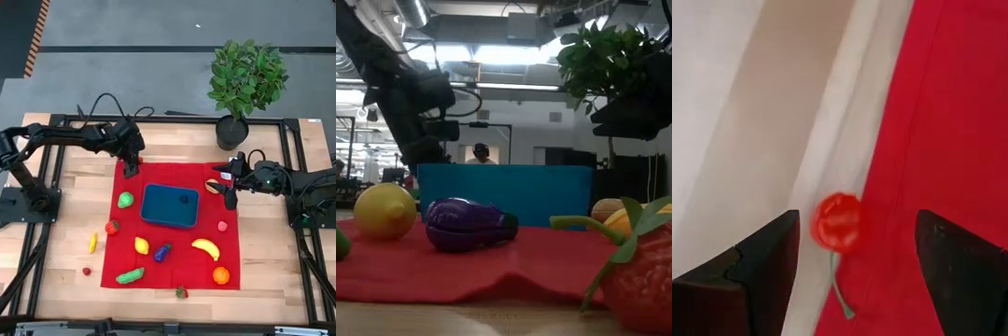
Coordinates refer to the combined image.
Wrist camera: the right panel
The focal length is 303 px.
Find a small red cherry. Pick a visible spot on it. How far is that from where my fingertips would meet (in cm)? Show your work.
Where the fingertips would meet: at (860, 224), depth: about 11.0 cm
Small red cherry: at (838, 222), depth: about 12.3 cm
Forward = object depth - fingertip depth = 12.3 - 11.0 = 1.3 cm
Right of the fingertips: about -0.8 cm
Down from the fingertips: about 0.2 cm
Straight-line distance = sqrt(forward^2 + right^2 + down^2) = sqrt(1.3^2 + (-0.8)^2 + 0.2^2) = 1.5 cm
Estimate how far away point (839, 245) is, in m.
0.124
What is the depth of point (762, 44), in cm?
15.8
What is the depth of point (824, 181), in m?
0.144
